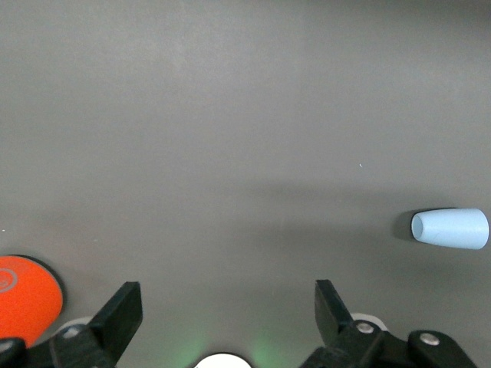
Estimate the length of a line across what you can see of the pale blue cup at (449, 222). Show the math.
Real size ≈ 7.0 cm
Edge pixels: (449, 209), (449, 246)
Apparent size = 246 − 209 = 37 px
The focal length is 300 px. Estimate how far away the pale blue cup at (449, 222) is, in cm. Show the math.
Distance = focal length × real size / apparent size = 300 × 7.0 / 37 = 56.8 cm
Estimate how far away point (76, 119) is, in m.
0.545
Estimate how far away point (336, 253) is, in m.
0.617
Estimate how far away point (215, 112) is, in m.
0.542
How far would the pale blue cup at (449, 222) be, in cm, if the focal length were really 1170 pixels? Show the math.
Distance = focal length × real size / apparent size = 1170 × 7.0 / 37 = 221.4 cm
